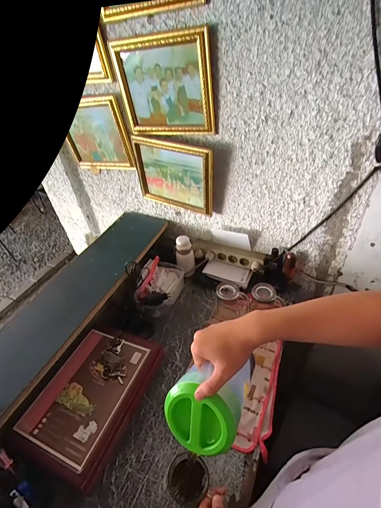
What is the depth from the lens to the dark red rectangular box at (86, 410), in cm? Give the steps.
Edges: (128, 333), (54, 473)
True size across the view ≈ 42.5 cm
Apparent size = √((128 - 54)² + (473 - 333)²) = 158 px
Focal length ≈ 270 px
Depth = focal length × true size / apparent size = 270 × 42.5 / 158 = 72.6 cm
